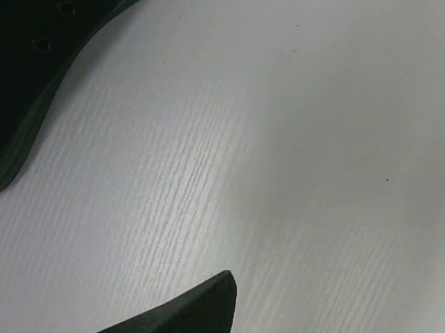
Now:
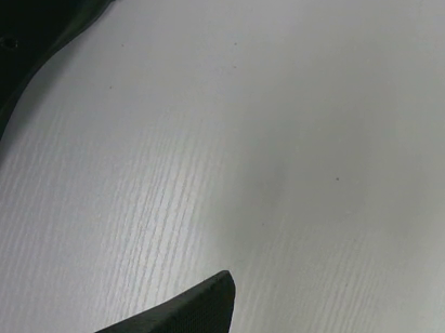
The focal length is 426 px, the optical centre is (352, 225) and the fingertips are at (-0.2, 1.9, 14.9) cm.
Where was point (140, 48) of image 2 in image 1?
[198, 21]
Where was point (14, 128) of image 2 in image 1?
[64, 94]
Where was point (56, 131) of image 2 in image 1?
[105, 101]
